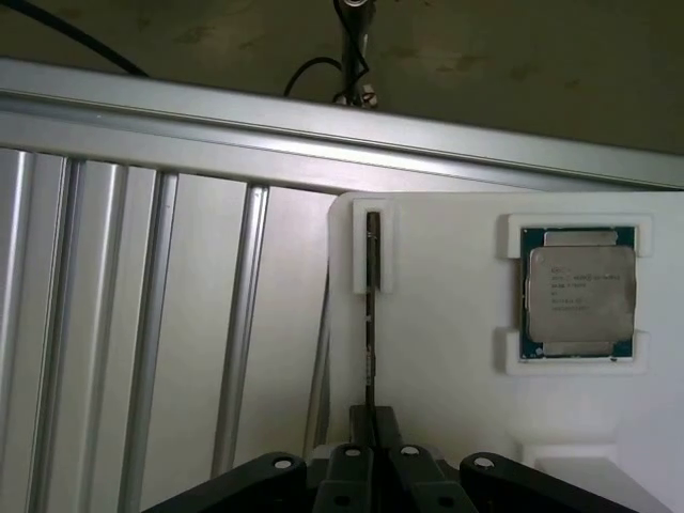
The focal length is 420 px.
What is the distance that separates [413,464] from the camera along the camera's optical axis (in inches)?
4.00

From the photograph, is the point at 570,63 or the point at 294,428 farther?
the point at 570,63

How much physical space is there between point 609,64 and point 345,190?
1.175 m

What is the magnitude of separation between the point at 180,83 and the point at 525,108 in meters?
1.041

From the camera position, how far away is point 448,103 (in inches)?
40.42

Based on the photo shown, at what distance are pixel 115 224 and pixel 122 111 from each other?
50mm

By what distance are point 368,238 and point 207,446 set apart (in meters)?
0.117

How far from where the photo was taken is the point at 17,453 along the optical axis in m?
0.184

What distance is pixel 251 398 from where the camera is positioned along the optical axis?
185 millimetres

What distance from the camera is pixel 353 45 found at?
424 mm

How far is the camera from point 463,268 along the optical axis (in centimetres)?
17.7

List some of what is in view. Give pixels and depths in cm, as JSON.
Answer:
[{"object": "white tray", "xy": [448, 322], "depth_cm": 17.8}, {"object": "silver processor chip", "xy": [576, 295], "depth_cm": 16.4}, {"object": "ram", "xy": [371, 310], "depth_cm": 17.0}]

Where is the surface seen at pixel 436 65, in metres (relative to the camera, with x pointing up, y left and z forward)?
(0.481, -0.235, 1.028)

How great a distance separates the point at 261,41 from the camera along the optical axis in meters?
1.025

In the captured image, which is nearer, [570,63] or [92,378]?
[92,378]

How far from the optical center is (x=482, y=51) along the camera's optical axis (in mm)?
1031

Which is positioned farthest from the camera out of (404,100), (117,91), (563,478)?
(404,100)

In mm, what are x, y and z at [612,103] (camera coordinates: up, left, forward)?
(393, -675, 1033)
